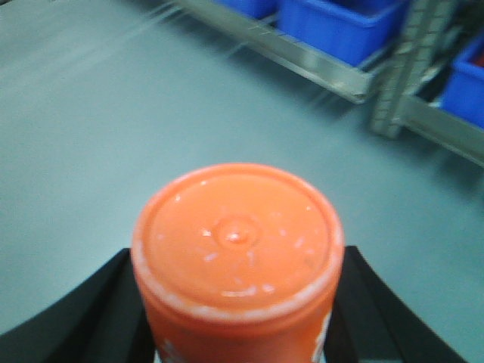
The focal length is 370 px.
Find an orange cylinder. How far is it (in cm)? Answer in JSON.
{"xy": [237, 249], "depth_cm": 8.6}
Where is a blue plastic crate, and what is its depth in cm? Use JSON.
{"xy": [349, 29], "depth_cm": 154.0}
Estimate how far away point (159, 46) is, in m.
1.90
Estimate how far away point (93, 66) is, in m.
1.82
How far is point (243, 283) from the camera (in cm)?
8.0
